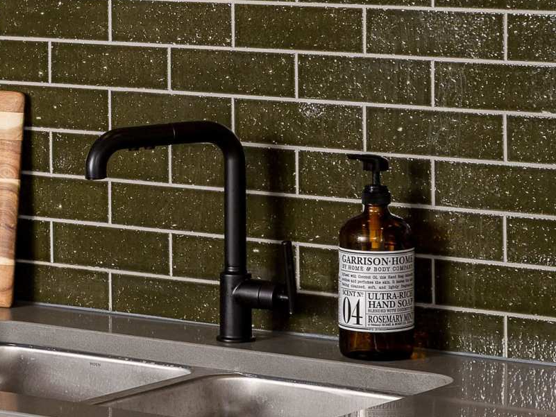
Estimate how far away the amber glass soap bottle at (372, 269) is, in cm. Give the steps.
Opposite edges: (377, 154), (376, 360)
Real size ≈ 26.7 cm
Size in pixels = sqrt((377 - 376)^2 + (360 - 154)^2) = 206 px
Focal length ≈ 2820 px
Depth = focal length * real size / size in pixels = 2820 * 26.7 / 206 = 365.5 cm
